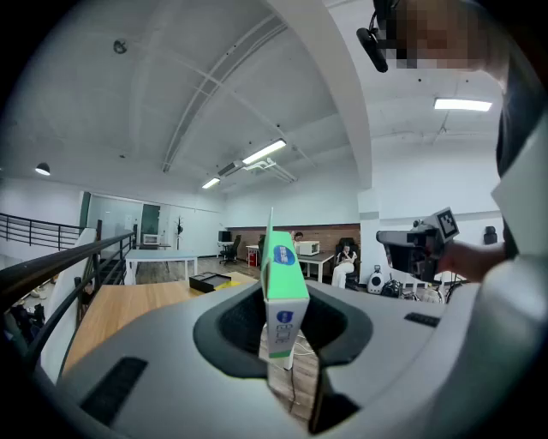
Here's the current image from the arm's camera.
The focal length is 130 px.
- How far is the spot at pixel (333, 129) from me, looking through this camera (m)?
- about 2.33m
- How far is the spot at pixel (159, 177) from me, looking through this camera (m)?
- about 4.03m
- How far is the spot at pixel (207, 126) from me, looking through this camera (m)?
- about 2.40m
